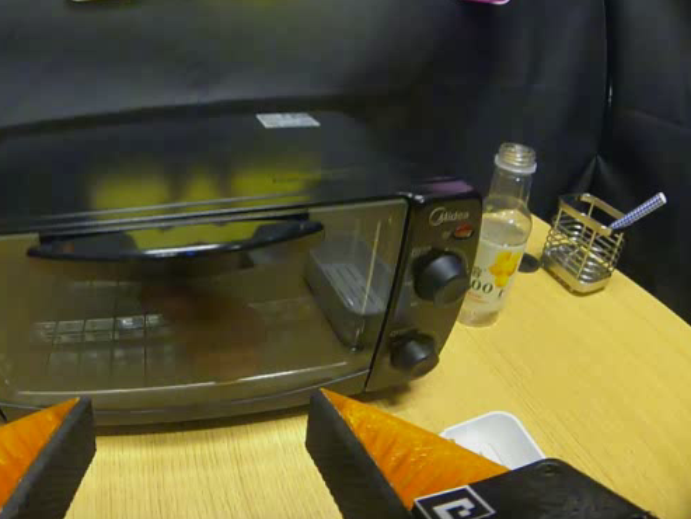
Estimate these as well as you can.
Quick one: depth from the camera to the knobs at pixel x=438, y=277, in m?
About 0.258 meters.
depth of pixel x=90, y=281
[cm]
About 19.4 centimeters.
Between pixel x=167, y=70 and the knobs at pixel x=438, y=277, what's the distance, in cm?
About 43.0 centimeters.
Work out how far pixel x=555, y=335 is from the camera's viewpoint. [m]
About 0.427 meters.
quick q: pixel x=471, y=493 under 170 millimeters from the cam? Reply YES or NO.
YES.
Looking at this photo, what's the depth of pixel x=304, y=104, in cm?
About 56.9 centimeters.
